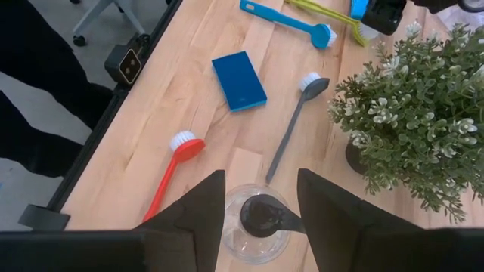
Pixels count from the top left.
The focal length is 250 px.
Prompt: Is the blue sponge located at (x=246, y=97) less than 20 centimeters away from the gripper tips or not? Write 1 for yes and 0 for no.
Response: 0

